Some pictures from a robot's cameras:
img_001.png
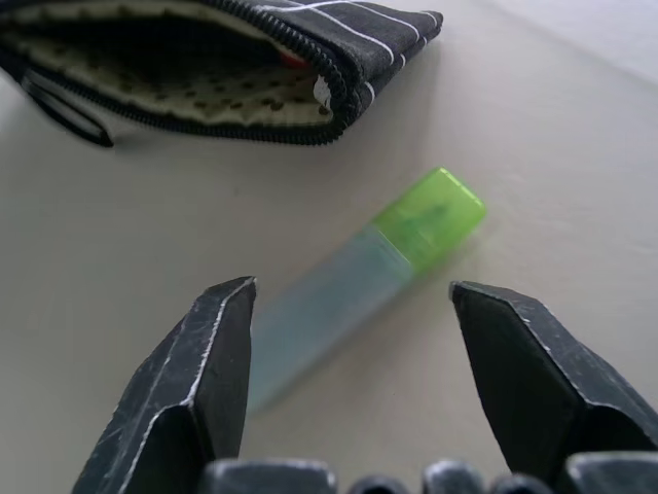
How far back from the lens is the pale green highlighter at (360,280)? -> 145 millimetres
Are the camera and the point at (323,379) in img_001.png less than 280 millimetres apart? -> yes
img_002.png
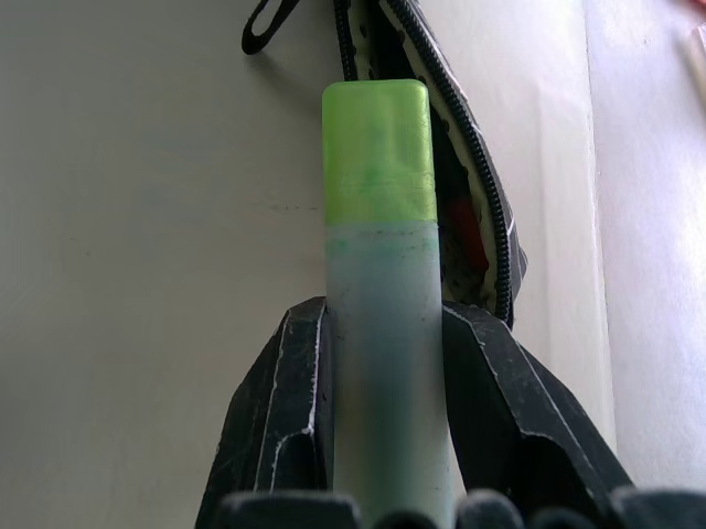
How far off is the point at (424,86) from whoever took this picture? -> 94 millimetres
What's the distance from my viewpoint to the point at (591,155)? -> 281 millimetres
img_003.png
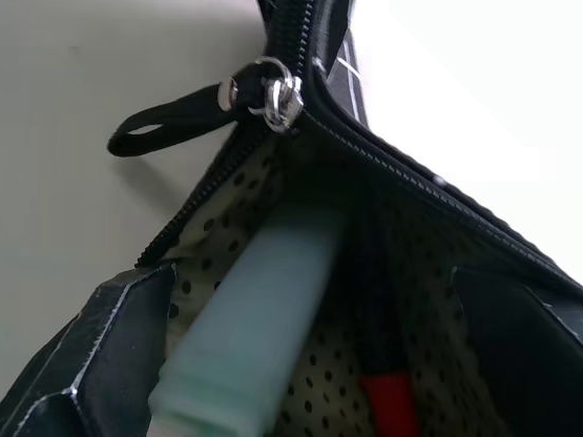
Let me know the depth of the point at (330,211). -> 105 millimetres
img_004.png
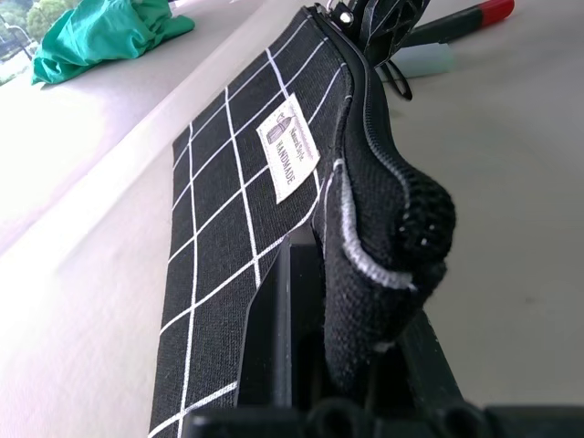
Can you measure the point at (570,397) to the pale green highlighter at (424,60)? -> 202 millimetres
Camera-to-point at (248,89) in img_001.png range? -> 160 millimetres
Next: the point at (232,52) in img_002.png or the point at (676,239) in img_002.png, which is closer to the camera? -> the point at (232,52) in img_002.png
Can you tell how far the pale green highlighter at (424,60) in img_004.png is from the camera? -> 229 millimetres
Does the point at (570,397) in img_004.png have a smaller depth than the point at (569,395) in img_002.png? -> no
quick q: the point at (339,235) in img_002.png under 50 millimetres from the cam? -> no
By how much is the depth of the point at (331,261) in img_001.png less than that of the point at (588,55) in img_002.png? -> 146 millimetres
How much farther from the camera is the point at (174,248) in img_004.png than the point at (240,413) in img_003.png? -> 99 millimetres
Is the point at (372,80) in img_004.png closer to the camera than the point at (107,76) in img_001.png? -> yes
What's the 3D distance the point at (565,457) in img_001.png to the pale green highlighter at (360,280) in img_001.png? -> 90 millimetres
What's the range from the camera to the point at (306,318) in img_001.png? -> 145 millimetres
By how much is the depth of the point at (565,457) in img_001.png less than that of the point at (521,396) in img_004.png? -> 33 millimetres
